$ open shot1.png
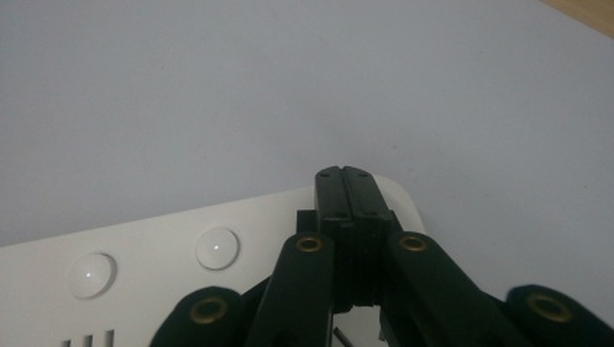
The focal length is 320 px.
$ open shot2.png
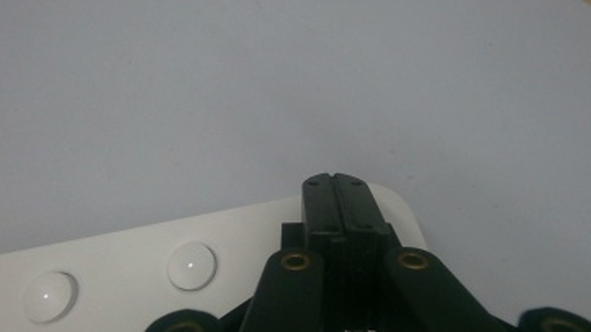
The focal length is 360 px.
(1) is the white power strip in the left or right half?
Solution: left
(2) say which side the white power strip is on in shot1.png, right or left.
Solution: left
